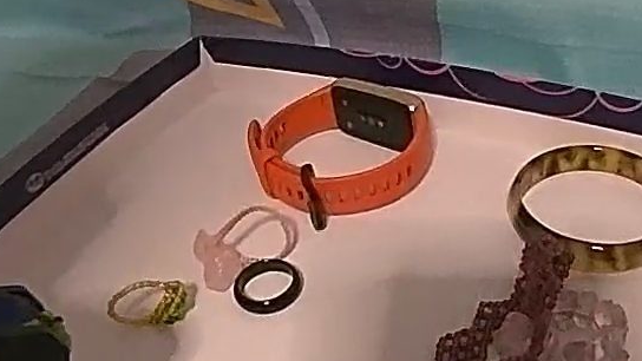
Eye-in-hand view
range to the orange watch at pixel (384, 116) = 11.0 inches
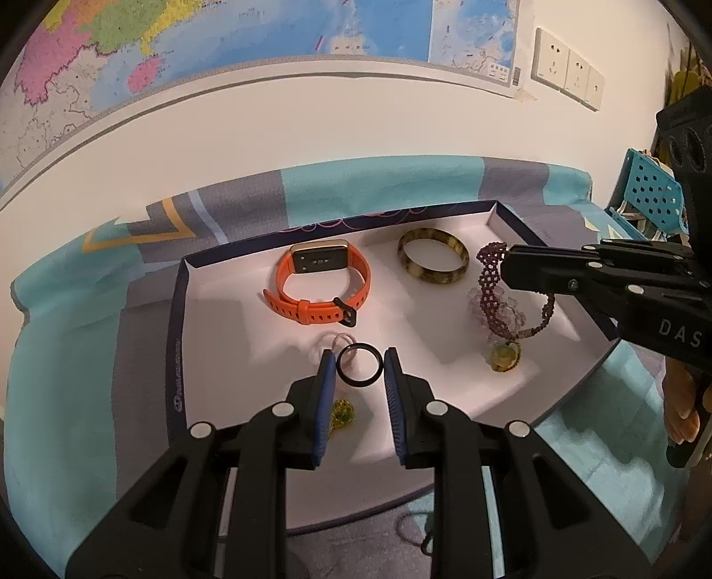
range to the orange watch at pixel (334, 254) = 7.8 inches
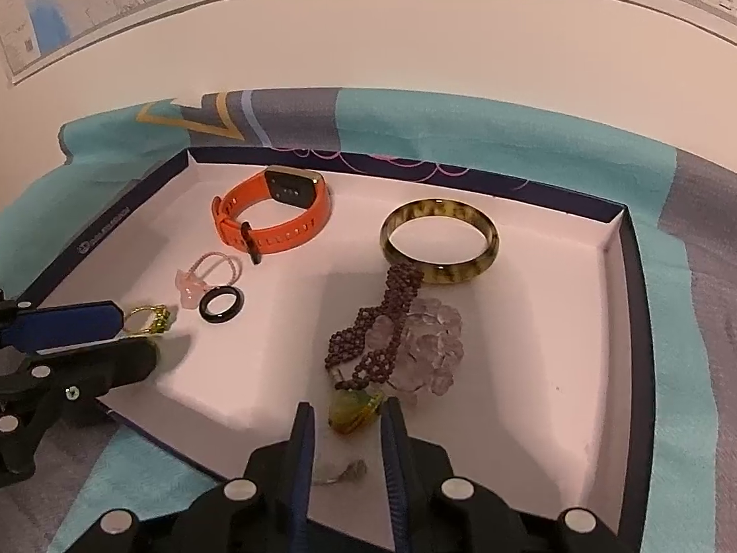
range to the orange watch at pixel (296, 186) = 9.2 inches
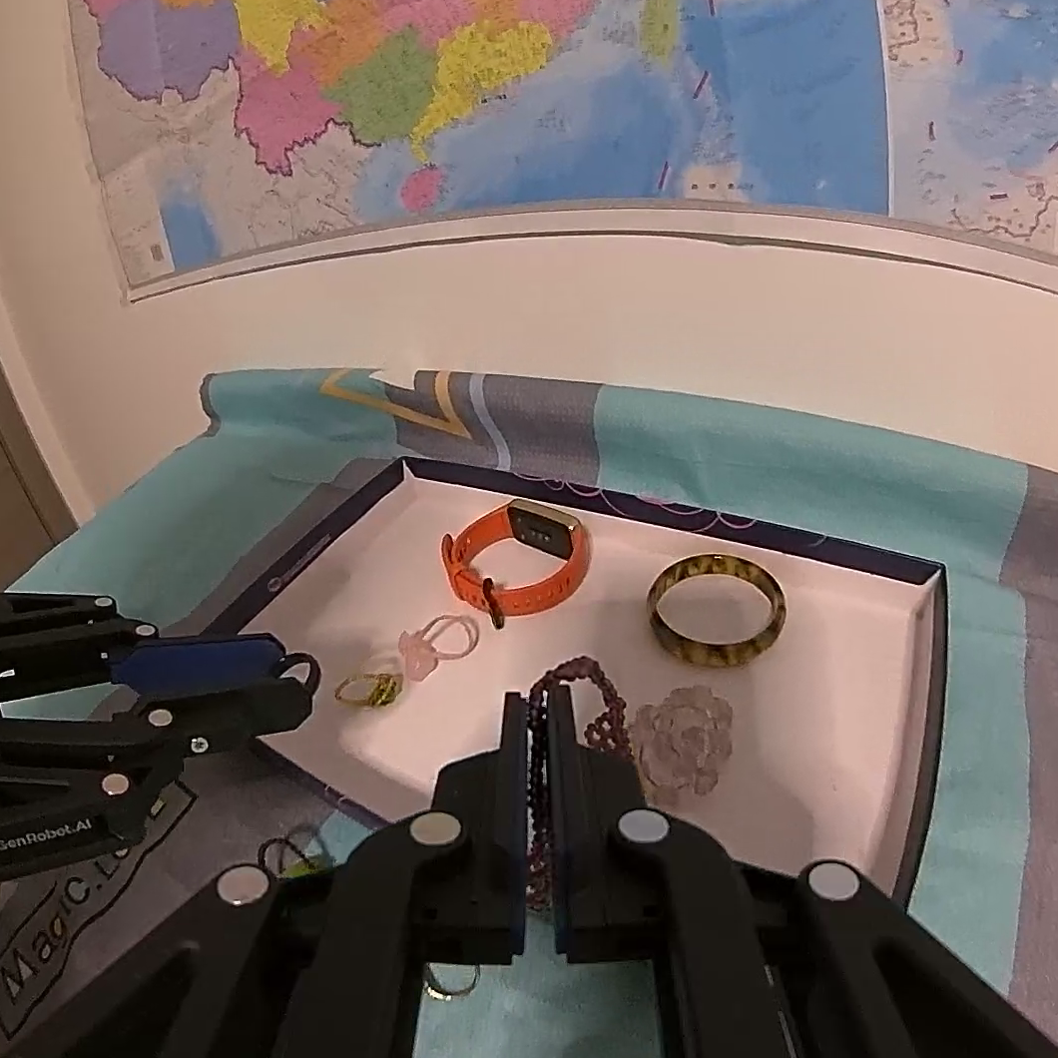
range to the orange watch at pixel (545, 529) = 11.9 inches
